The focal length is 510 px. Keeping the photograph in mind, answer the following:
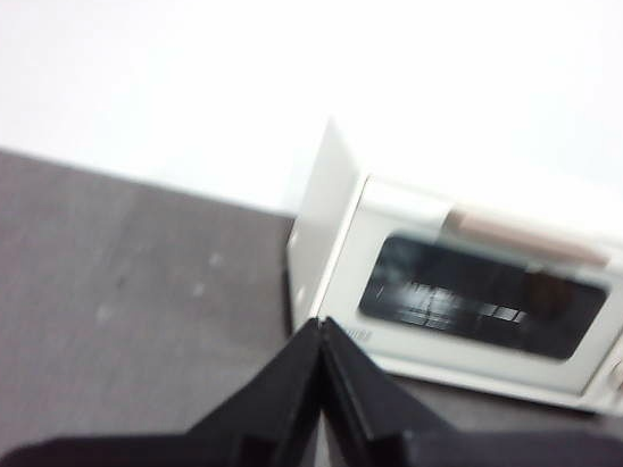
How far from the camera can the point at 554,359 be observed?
1.637 ft

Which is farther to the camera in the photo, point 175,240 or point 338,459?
point 175,240

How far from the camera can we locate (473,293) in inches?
18.09

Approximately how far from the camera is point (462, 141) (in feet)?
2.500

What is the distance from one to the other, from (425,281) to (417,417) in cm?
37.8

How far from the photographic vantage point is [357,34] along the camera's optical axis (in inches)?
26.92

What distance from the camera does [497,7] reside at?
2.226 feet

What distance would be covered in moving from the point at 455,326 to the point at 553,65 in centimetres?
45.2

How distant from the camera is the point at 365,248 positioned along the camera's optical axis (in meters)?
0.431

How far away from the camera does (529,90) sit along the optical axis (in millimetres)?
732

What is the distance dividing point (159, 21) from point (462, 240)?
475mm

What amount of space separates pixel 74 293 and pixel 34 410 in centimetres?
14.3

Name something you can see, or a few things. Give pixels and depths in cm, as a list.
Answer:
- tabletop [106, 299]: 48.5 cm
- beige handle [523, 235]: 41.6 cm
- oven [483, 286]: 45.7 cm

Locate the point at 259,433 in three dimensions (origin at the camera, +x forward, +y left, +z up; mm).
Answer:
(78, 8, -30)

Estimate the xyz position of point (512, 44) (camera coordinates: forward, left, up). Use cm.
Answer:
(70.2, -27.4, 25.8)

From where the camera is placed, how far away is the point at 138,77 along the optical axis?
2.238 ft

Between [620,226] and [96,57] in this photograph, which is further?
[96,57]

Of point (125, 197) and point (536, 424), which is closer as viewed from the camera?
point (536, 424)
